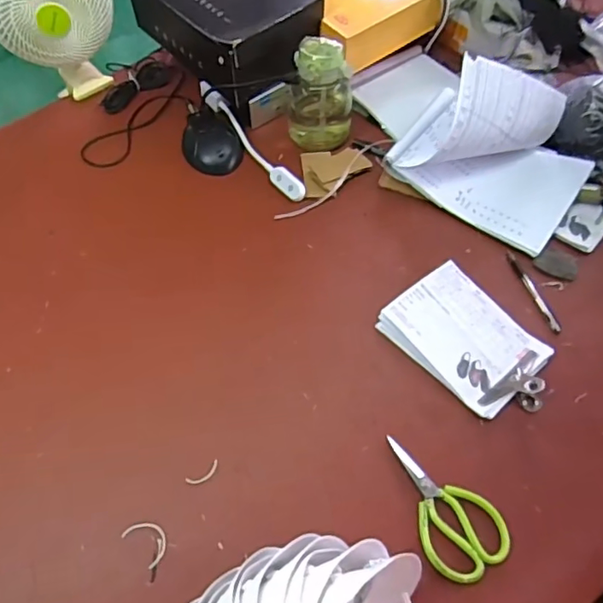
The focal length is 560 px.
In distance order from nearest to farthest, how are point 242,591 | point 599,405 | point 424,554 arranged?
point 242,591 < point 424,554 < point 599,405

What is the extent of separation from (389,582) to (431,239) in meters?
0.535

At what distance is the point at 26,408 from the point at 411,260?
0.621 m

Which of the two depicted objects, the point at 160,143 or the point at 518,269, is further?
the point at 160,143

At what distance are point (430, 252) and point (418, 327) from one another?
0.519ft

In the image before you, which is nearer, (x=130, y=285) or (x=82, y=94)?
(x=130, y=285)

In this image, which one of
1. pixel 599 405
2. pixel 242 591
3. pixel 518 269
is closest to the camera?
pixel 242 591

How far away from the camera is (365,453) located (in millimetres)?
736

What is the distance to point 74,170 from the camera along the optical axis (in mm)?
1000

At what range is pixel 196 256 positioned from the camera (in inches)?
36.44

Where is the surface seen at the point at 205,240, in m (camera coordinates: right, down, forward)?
(-0.162, -0.103, 0.936)

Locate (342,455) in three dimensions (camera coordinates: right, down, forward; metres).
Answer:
(0.054, 0.204, 0.735)

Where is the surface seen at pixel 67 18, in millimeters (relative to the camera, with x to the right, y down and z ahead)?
(-400, -484, 948)

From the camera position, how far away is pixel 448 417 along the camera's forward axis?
0.762 m

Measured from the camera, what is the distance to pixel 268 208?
0.954 m

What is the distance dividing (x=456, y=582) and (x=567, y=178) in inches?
27.62

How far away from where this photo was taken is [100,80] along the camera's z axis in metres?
1.110

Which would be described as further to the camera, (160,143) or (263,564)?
(160,143)

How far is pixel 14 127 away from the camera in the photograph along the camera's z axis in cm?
104.1

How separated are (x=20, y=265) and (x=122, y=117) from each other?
0.355m

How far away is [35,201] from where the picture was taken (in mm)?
963

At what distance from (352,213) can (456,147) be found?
0.199m

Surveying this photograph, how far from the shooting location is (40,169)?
99.2 centimetres
